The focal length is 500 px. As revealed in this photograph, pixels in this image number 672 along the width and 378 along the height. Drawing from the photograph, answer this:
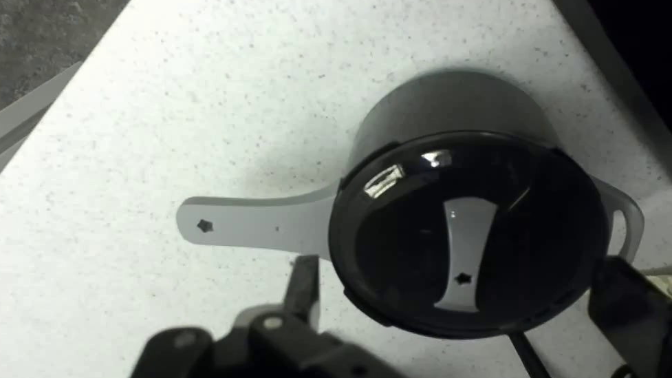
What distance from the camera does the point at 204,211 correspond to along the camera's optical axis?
8.85 inches

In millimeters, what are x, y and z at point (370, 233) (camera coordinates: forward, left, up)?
(202, -14, -18)

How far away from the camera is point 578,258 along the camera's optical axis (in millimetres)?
199

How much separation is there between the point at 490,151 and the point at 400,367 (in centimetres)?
25.4

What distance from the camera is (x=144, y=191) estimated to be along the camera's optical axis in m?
0.317

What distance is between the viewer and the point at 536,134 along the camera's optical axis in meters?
0.189

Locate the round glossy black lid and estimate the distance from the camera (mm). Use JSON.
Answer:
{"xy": [406, 241], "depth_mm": 200}

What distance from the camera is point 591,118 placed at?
254 mm

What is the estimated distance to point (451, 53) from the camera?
24.7 cm

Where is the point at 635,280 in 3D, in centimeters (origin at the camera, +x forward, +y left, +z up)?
(13.0, -7.9, -2.4)

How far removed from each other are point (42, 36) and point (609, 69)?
1.377 m

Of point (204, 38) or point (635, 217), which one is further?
point (204, 38)

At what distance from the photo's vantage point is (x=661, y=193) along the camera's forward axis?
0.272 m

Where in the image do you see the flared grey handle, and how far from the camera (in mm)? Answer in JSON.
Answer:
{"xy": [465, 252], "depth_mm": 196}

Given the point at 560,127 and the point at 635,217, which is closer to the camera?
the point at 635,217

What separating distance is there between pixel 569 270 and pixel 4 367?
18.52 inches

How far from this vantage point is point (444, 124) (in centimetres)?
18.7

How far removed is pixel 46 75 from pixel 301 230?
1351 millimetres

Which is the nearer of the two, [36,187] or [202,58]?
[202,58]
